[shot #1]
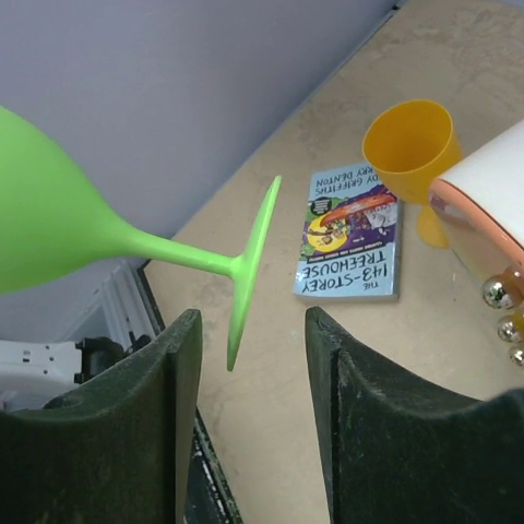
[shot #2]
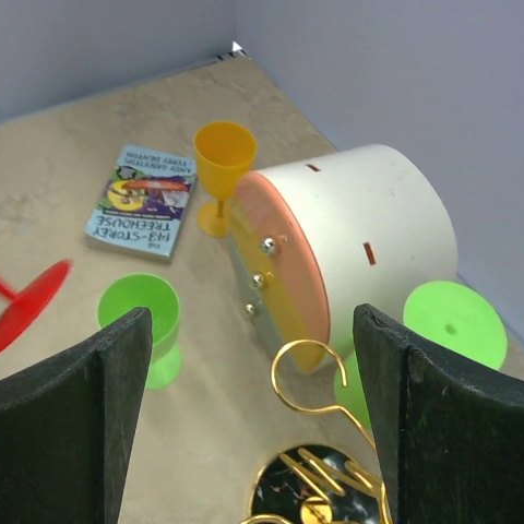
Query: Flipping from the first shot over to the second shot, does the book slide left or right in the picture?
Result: left
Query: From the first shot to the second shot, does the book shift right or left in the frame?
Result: left
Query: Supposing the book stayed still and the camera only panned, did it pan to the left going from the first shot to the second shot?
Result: no
